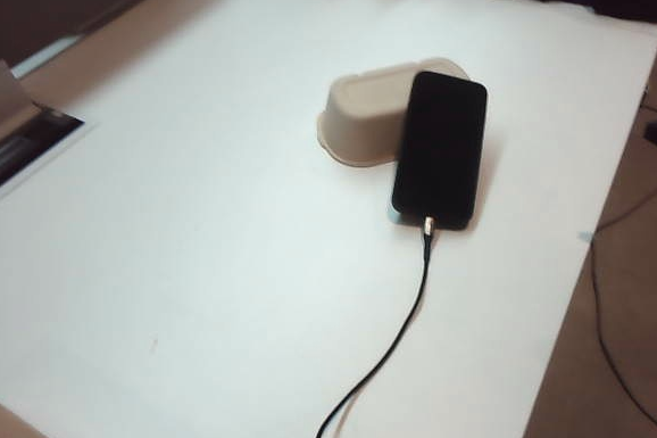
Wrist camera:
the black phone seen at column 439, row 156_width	8 cm
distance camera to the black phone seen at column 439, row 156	51 cm
